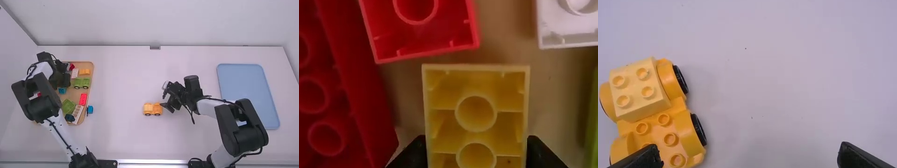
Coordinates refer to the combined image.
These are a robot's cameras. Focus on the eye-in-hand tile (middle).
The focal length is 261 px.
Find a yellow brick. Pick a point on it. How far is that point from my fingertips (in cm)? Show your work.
Where the fingertips would meet: at (476, 150), depth ≈ 9.5 cm
Yellow brick: at (476, 133), depth ≈ 8.4 cm
Forward = object depth - fingertip depth = 8.4 - 9.5 = -1.1 cm
Right of the fingertips ≈ 0.0 cm
Down from the fingertips ≈ -0.9 cm
Distance = √(forward² + right² + down²) = √((-1.1)² + 0.0² + (-0.9)²) = 1.4 cm
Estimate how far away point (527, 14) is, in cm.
9.4
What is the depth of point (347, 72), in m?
0.083
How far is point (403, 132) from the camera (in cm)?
11.0
